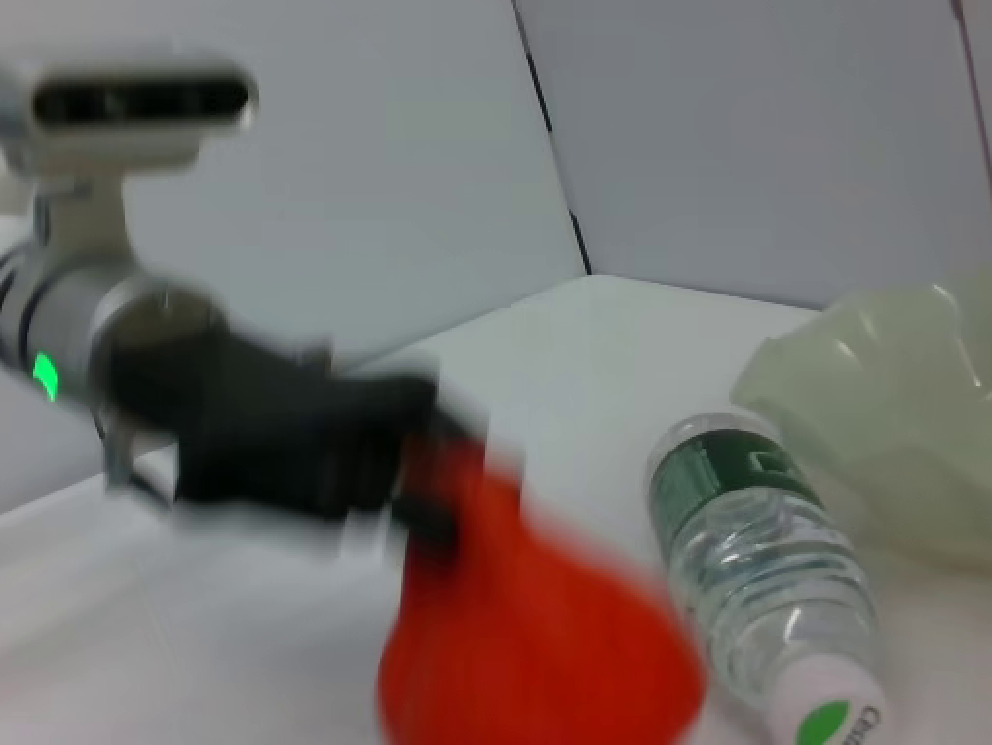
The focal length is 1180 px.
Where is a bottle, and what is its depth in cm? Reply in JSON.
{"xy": [768, 584], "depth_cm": 35.6}
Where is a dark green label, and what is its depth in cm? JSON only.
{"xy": [718, 463], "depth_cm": 41.6}
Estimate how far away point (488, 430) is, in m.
0.681
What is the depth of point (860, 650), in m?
0.335
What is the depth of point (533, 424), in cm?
67.3
